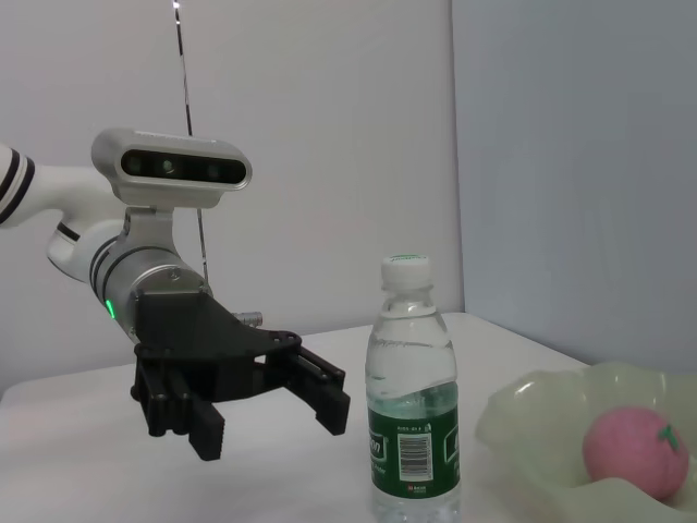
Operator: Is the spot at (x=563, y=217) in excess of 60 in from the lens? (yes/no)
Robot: no
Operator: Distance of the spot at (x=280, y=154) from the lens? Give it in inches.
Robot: 33.8 in
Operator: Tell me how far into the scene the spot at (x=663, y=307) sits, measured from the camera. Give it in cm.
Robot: 62.5 cm
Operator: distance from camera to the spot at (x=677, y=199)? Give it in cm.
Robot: 59.5 cm
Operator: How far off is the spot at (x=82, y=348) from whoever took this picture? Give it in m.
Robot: 0.810 m
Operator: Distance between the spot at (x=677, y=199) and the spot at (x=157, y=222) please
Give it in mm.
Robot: 450 mm
